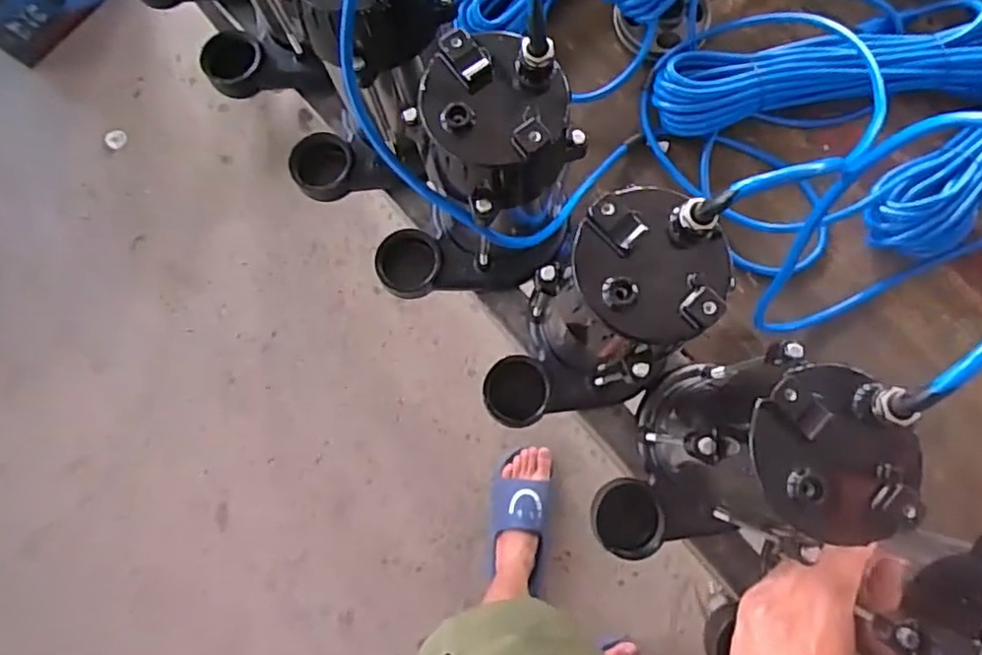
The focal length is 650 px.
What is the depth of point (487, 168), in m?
0.410
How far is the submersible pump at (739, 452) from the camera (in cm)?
40.5
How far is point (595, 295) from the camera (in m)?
0.378
